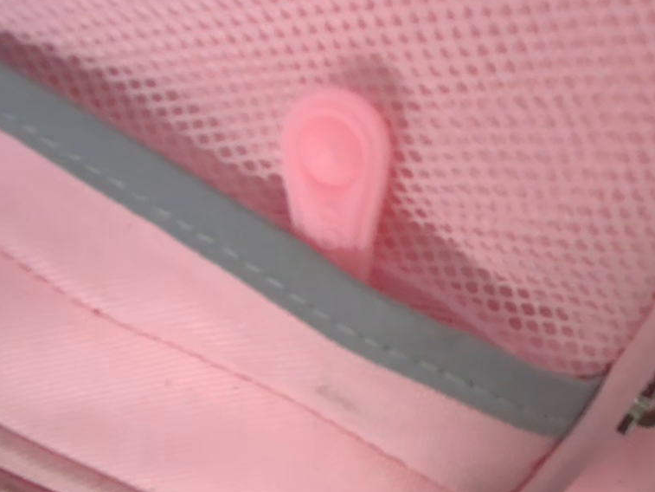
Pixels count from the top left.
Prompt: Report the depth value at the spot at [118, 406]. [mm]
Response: Looks like 120 mm.

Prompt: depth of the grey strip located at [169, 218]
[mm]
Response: 90 mm.

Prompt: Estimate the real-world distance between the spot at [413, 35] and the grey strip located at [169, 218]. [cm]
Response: Approximately 4.1 cm.

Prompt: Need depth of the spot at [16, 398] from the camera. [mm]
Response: 128 mm from the camera.

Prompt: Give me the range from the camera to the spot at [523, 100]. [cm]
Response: Maybe 6.8 cm.

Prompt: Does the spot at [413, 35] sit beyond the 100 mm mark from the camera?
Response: no

